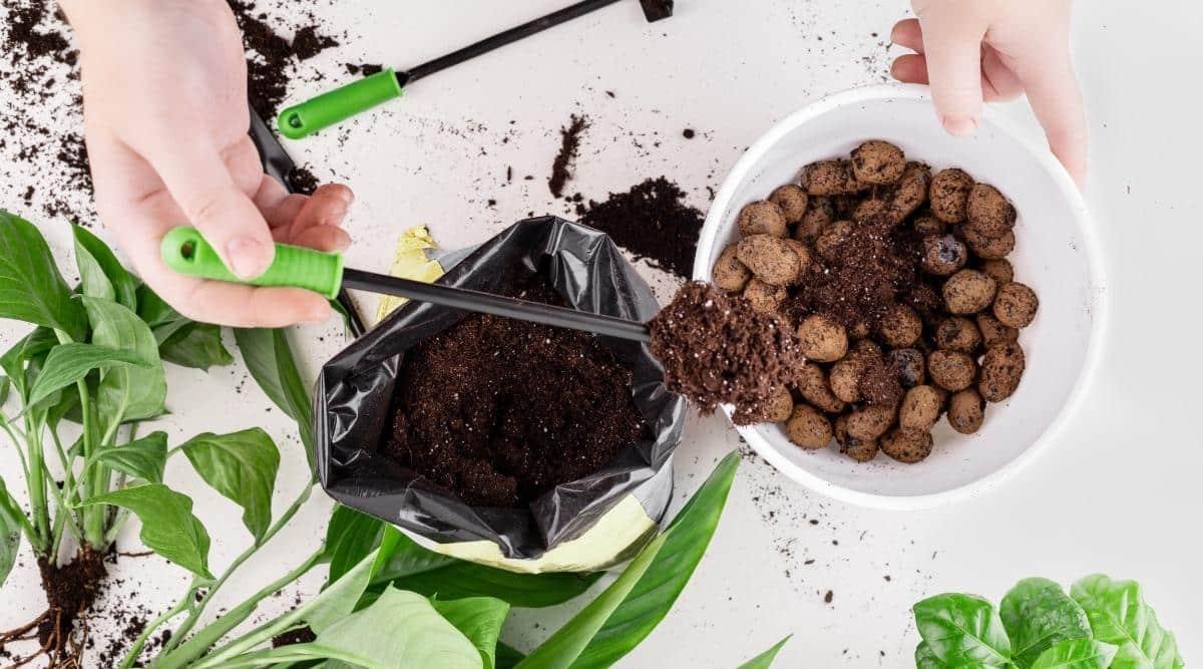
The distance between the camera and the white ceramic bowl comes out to 0.64 metres.
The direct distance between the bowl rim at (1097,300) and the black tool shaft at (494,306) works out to 0.28 metres.
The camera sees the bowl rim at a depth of 0.60 metres.
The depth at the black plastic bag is 0.62 metres.
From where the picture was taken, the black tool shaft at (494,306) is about 0.51 metres away.
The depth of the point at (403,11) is 0.71 metres.
